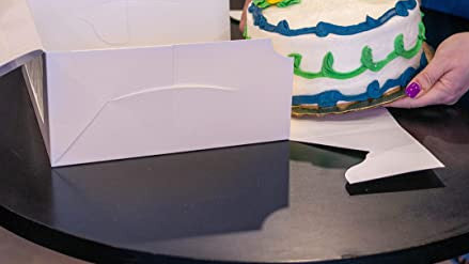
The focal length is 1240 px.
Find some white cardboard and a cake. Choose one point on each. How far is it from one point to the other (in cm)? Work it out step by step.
White cardboard: pixel (370, 140), depth ≈ 135.8 cm
Cake: pixel (341, 32), depth ≈ 140.0 cm
Difference in the image plane ≈ 12.2 cm
Depth difference = 140.0 - 135.8 = 4.2 cm
Distance = √(difference in the image plane² + depth difference²) = √(12.2² + 4.2²) = 12.9 cm
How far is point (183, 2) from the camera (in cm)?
157.6
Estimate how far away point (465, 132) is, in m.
1.390
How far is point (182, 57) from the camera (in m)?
1.261
